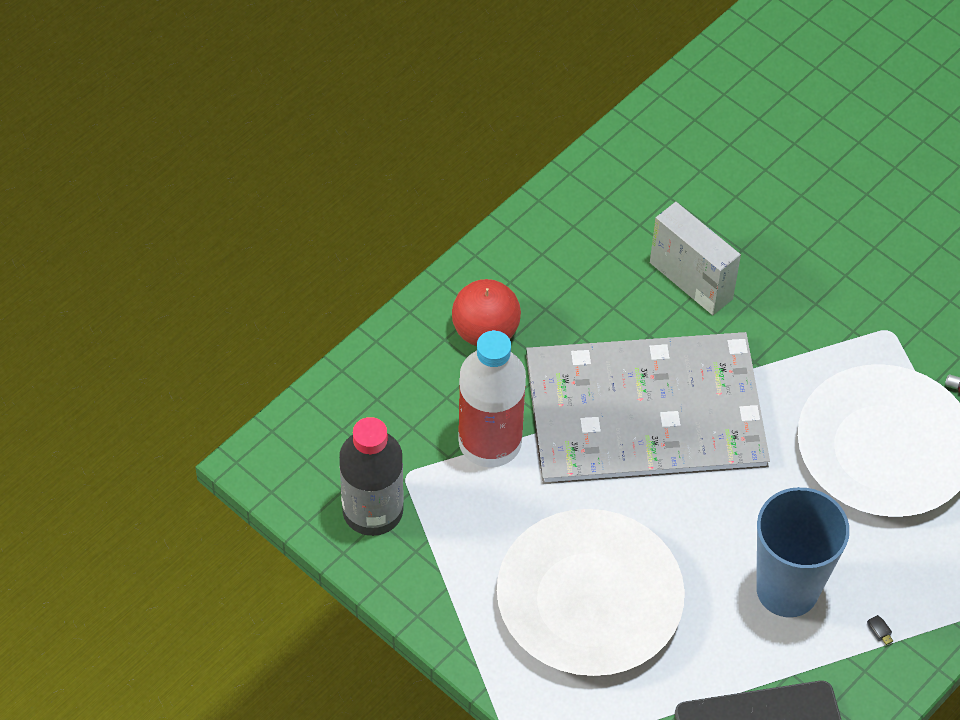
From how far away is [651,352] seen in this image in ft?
7.795

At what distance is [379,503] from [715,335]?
15.10 inches

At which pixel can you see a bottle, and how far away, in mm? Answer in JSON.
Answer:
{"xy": [491, 402], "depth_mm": 2223}

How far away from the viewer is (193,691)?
3.112 metres

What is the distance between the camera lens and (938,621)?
88.07 inches

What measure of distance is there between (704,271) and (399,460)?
0.373 meters

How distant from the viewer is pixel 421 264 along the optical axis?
347.4 centimetres

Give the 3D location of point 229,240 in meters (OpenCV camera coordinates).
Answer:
(-0.350, -0.167, 3.491)

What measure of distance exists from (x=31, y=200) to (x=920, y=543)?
1663mm

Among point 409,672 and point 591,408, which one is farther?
point 409,672

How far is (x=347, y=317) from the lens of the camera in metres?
3.423

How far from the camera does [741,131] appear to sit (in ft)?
8.333

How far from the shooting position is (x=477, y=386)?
221.9 centimetres

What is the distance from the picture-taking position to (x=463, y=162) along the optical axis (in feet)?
11.722

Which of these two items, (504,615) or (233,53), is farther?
(233,53)

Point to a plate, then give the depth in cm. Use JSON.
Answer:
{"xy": [590, 592], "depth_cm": 224.2}

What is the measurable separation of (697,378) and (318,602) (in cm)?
96.4

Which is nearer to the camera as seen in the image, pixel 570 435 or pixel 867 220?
pixel 570 435

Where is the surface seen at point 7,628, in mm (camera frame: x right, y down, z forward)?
(-596, 339, 3155)
